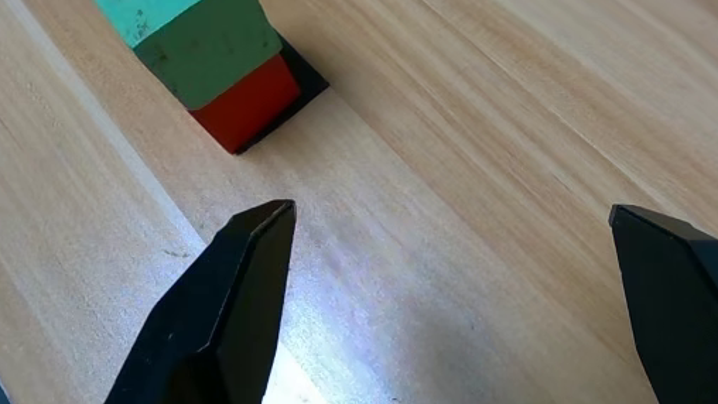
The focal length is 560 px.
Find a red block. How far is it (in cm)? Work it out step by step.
Location: (236, 116)
Endpoints: (210, 134), (292, 78)
Span in the image = sqrt((292 - 210)^2 + (134 - 78)^2) = 99 px
Physical span ≈ 3.8 cm
Distance from the camera = focal length * physical span / span in the image = 560 * 3.8 / 99 = 21.5 cm
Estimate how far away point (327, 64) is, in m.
0.240
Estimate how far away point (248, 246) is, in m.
0.099
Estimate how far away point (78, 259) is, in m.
0.221
